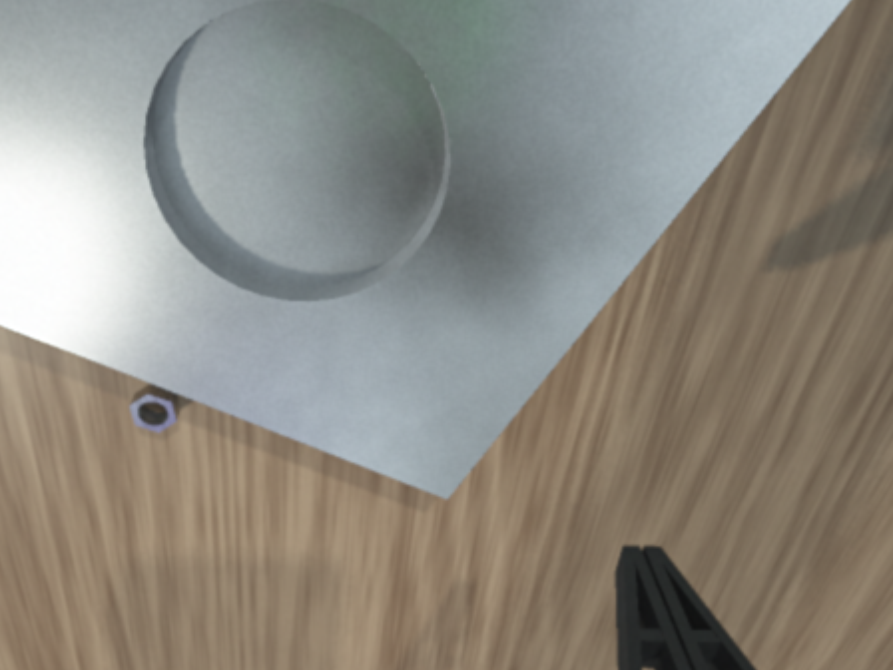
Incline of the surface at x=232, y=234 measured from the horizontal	0°
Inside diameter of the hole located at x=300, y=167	54 millimeters
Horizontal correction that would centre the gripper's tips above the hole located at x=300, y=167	75 millimeters
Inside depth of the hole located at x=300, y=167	6 millimeters
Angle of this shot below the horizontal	58°
